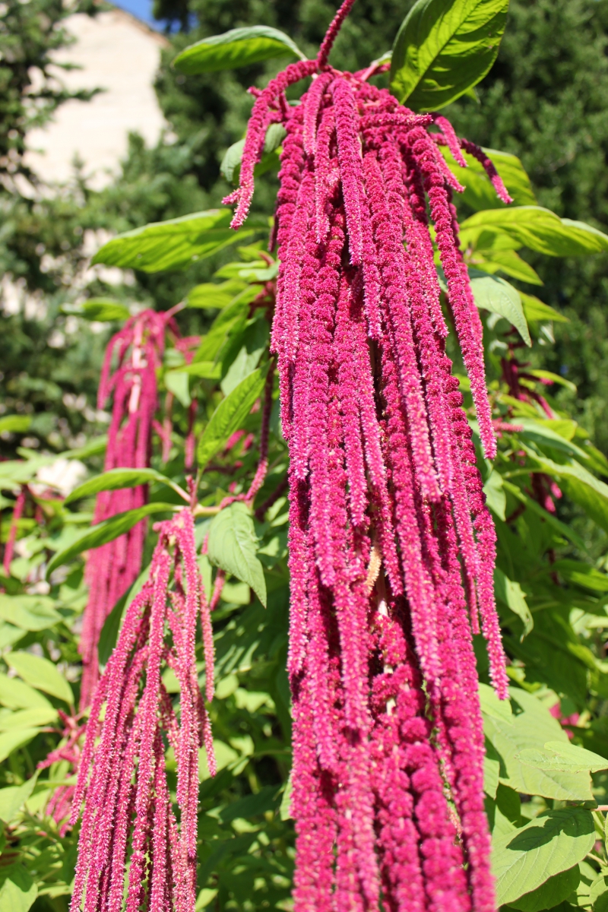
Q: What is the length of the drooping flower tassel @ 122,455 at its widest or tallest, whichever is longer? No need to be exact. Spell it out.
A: forty centimetres
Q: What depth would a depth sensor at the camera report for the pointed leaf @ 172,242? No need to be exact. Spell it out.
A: sixty-seven centimetres
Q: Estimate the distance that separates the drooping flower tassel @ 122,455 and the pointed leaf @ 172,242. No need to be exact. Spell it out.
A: twenty-four centimetres
